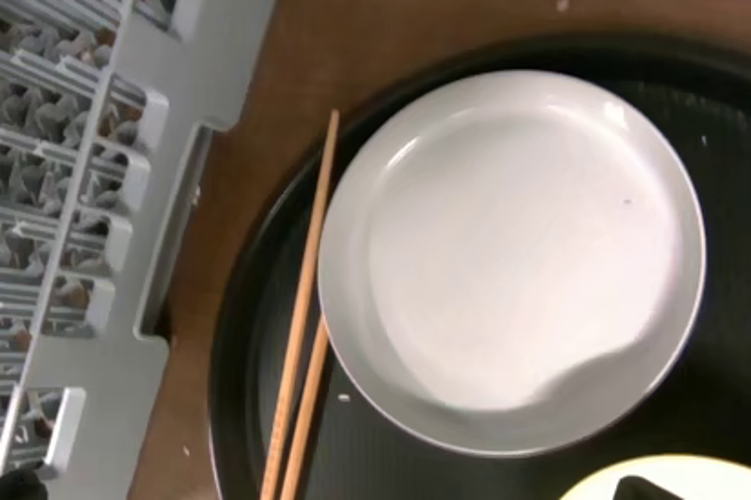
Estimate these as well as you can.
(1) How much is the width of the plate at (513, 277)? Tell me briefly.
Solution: The span of the plate at (513, 277) from edge to edge is 18.4 cm.
